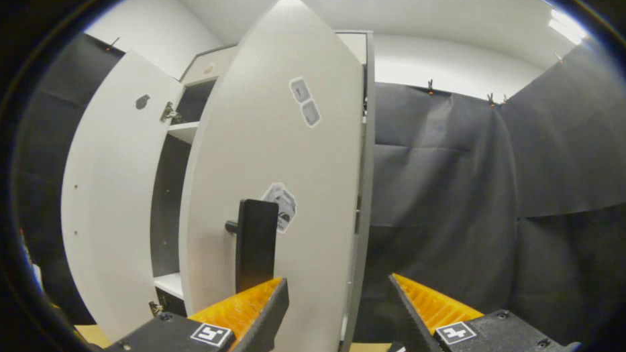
**Question:** the depth at the spot at [177, 251] (centimetres)?
**Answer:** 50.7 centimetres

**Question:** What margin of depth does the spot at [489, 74] have over the spot at [365, 204] (centimetres)?
**Answer:** 54.4 centimetres

**Question:** please estimate depth for the spot at [371, 302]
Give it in centimetres.
**Answer:** 76.0 centimetres

**Question:** what is distance of the spot at [423, 123] to the camera
Give it in centimetres.
**Answer:** 88.1 centimetres

**Question:** Report the depth value at the spot at [159, 134]. Give it in centimetres.
**Answer:** 42.8 centimetres

**Question:** Distance between the spot at [416, 232] and the spot at [489, 74] please
Give it in centimetres.
**Answer:** 125.6 centimetres

**Question:** Tell me the distance between the spot at [159, 134] and the spot at [177, 251]. Give it in centimetres.
**Answer:** 37.3 centimetres

